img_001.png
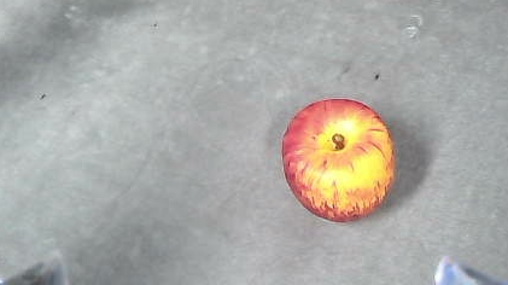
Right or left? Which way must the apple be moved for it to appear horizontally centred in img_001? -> left
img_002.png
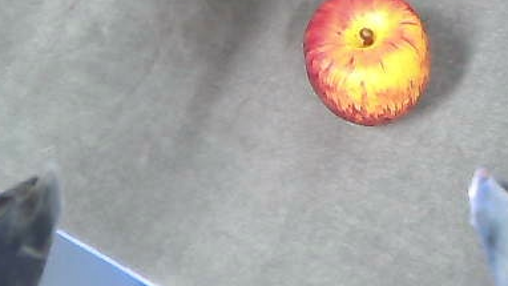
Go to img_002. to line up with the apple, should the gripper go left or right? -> right
